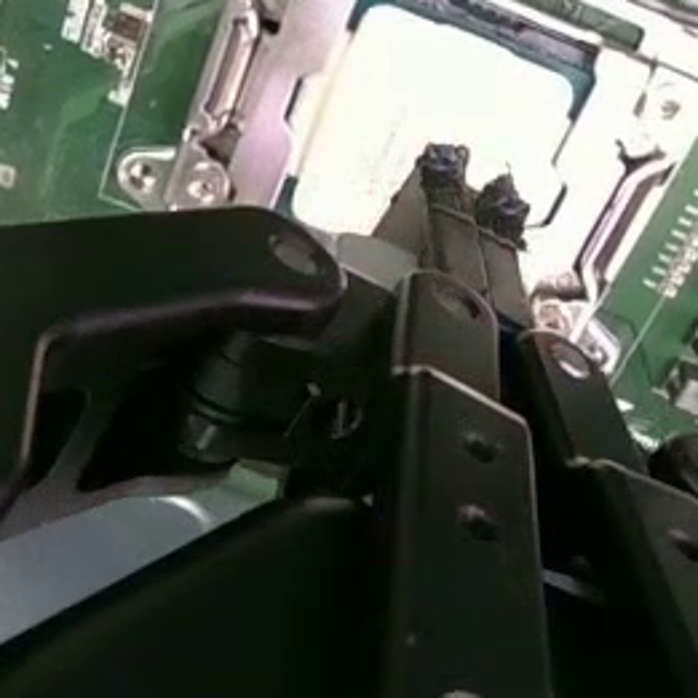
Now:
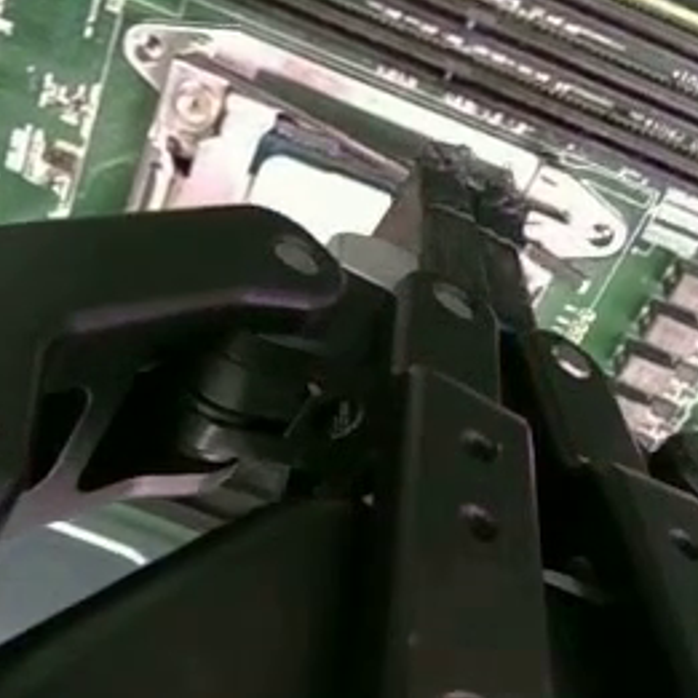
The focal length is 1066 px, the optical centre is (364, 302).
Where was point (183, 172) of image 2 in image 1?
[270, 31]
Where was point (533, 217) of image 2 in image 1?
[668, 81]
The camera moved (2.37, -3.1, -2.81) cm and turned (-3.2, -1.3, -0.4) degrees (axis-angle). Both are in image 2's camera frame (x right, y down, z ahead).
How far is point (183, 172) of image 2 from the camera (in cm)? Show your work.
In image 1: (270, 31)
Lens distortion: small
With the camera's turn undone = (270, 31) rotated by (3.2, 1.3, 0.4) degrees = (295, -33)
Shift in y = -33 - 172 = -205 px
Pixels from centre = -33 - 302 = -335 px
Depth = (focal length × move down - pixels from centre × move ahead) / shift = (1066 × (-3.1) - (-335) × (-2.81)) / (-205) = (-3304.6 - 941.35) / (-205) = -4245.95 / (-205) = 20.7 cm
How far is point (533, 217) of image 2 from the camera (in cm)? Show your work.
In image 1: (668, 81)
Lens distortion: small
With the camera's turn undone = (668, 81) rotated by (3.2, 1.3, 0.4) degrees = (700, 19)
Shift in y = 19 - 217 = -198 px
Pixels from centre = 19 - 302 = -283 px
Depth = (focal length × move down - pixels from centre × move ahead) / shift = (1066 × (-3.1) - (-283) × (-2.81)) / (-198) = (-3304.6 - 795.23) / (-198) = -4099.83 / (-198) = 20.7 cm
